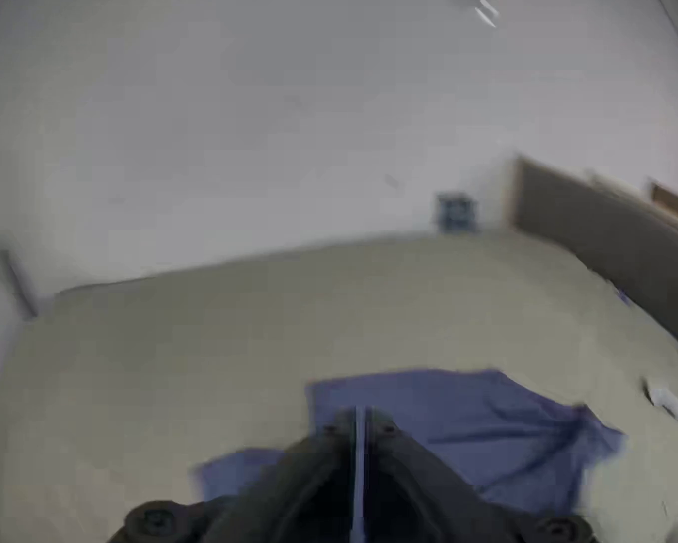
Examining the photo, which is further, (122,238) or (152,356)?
(122,238)

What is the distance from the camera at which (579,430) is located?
0.314m

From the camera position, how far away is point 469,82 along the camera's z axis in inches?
33.62

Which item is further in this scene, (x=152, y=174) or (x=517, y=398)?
(x=152, y=174)

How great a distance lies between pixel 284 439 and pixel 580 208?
117.4 centimetres

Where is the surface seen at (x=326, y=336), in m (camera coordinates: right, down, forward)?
(-0.029, 0.140, 0.598)

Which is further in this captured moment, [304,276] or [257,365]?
[304,276]

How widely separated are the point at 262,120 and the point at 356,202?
42.8cm

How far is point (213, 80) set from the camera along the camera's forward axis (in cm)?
68.9

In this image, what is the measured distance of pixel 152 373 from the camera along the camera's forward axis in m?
0.492

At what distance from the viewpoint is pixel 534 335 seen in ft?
1.822

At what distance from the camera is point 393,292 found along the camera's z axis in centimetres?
74.5

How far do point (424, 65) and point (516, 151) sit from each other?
56.8 centimetres

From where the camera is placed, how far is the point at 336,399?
1.469 ft

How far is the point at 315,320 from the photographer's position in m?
0.652

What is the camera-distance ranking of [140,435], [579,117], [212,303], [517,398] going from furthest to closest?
[579,117]
[212,303]
[517,398]
[140,435]

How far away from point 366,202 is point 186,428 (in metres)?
0.870

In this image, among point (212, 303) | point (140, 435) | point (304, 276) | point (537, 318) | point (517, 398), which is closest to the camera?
point (140, 435)

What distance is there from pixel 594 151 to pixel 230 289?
199.6 cm

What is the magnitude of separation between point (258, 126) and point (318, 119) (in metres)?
0.189

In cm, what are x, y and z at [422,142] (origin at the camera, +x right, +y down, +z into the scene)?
(29.3, -47.6, 93.8)

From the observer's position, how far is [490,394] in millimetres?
432

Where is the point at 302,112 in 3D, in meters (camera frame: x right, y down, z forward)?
(-0.124, -0.505, 0.807)
